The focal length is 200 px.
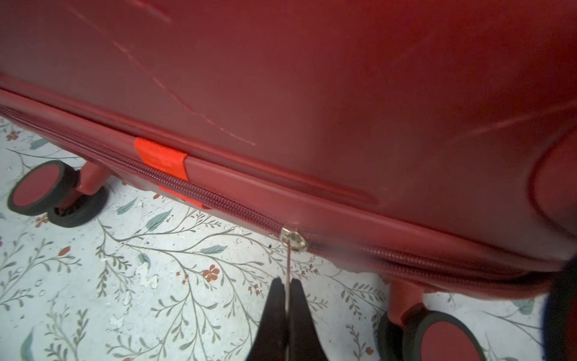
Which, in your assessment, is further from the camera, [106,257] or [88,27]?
[106,257]

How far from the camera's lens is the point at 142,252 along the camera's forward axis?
0.219m

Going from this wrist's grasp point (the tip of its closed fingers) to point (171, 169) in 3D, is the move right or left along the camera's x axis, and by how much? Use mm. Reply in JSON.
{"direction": "left", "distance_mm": 63}

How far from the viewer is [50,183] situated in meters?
0.202

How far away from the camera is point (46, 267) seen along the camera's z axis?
0.213 metres

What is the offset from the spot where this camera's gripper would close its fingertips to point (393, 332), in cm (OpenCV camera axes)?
(9.0, 7.0, 7.4)

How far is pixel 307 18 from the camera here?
0.137 feet

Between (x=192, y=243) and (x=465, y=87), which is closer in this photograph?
(x=465, y=87)

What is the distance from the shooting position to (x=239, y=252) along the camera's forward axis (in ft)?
0.712

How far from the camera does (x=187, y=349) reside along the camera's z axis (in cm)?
17.9

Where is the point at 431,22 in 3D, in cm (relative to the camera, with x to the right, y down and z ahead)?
(2.8, -2.8, 3.9)

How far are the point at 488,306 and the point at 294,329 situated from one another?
230 mm

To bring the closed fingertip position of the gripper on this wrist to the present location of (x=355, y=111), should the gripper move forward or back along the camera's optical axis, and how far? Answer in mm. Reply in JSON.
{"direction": "back", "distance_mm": 44}

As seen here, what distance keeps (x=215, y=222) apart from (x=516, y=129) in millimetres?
237

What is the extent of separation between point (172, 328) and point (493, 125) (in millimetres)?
251

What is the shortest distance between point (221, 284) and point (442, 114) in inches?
8.58

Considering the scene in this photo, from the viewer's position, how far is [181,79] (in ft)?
0.198

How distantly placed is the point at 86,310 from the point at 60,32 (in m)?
0.241

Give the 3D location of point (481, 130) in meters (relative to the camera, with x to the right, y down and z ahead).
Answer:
(0.045, -0.010, 0.046)

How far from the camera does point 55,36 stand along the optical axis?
0.065m

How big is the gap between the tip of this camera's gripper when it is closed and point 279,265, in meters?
0.121

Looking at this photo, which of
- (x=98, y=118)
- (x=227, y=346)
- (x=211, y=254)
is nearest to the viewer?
(x=98, y=118)

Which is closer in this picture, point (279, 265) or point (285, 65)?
point (285, 65)

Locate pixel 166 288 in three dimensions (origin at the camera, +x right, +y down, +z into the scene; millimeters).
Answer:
(-120, 103, 202)

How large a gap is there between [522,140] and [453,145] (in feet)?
0.041

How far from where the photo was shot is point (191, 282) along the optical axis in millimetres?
204

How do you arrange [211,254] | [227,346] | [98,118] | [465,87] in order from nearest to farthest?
1. [465,87]
2. [98,118]
3. [227,346]
4. [211,254]
